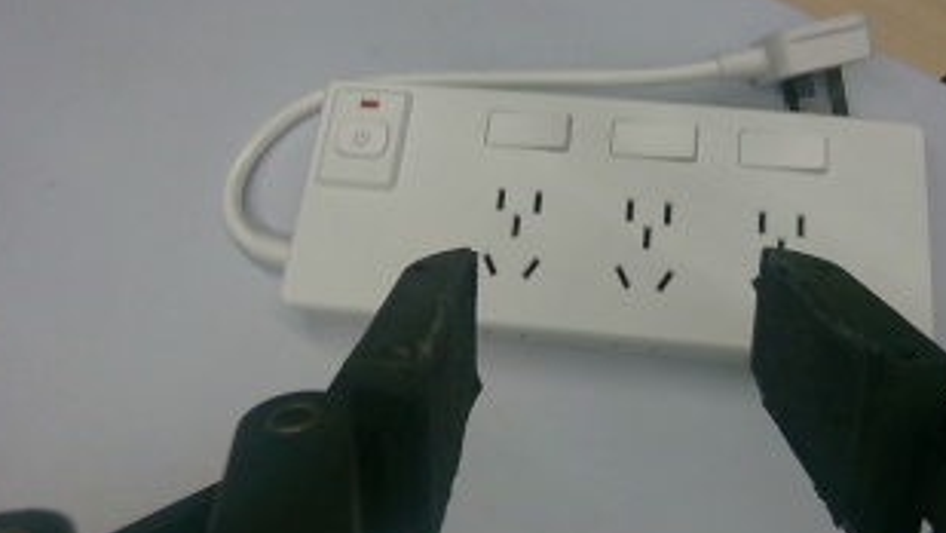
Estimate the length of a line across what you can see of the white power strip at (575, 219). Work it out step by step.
Physical size ≈ 20.9 cm
Opposite edges: (303, 196), (929, 250)
Size in pixels = √((929 − 303)² + (250 − 196)²) = 628 px
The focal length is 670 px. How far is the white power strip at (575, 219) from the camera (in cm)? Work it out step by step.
Distance = focal length × physical size / size in pixels = 670 × 20.9 / 628 = 22.3 cm
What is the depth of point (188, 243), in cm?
25.4
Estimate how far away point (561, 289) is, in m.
0.215
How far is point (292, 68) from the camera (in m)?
0.275
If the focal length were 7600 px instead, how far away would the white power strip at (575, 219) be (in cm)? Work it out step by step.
Distance = focal length × physical size / size in pixels = 7600 × 20.9 / 628 = 252.9 cm
